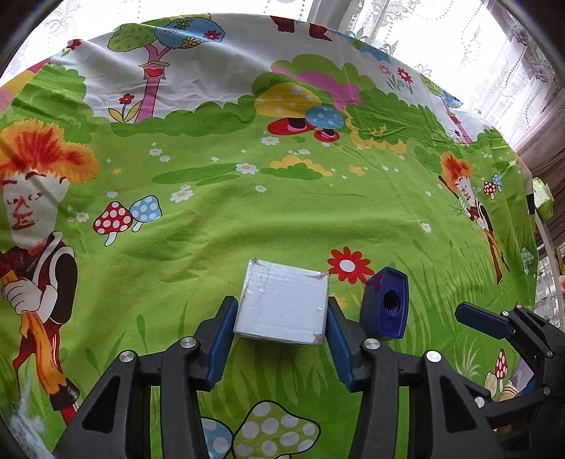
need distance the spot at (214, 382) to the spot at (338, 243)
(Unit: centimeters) 13.9 cm
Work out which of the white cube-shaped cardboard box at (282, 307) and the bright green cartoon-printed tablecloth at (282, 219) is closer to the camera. the white cube-shaped cardboard box
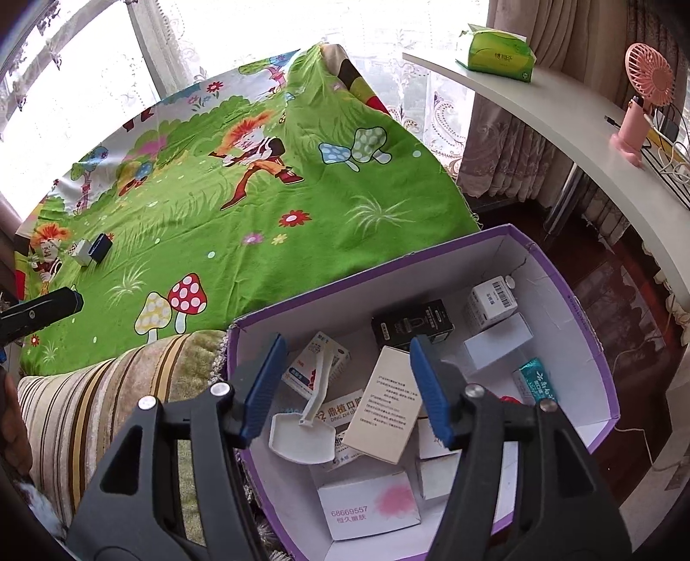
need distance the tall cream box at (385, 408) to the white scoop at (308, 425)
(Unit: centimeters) 7.9 cm
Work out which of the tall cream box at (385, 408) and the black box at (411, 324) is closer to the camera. the tall cream box
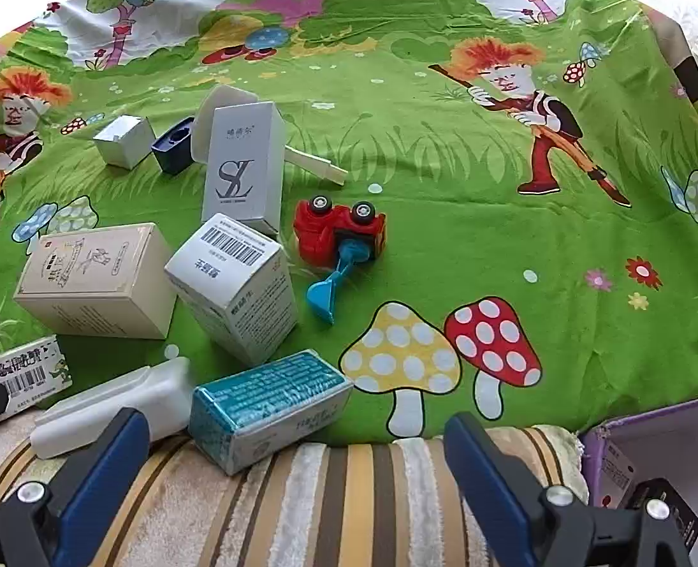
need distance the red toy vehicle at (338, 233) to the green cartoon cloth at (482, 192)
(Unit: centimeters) 12.4 cm
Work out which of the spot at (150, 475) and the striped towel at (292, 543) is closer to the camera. the striped towel at (292, 543)
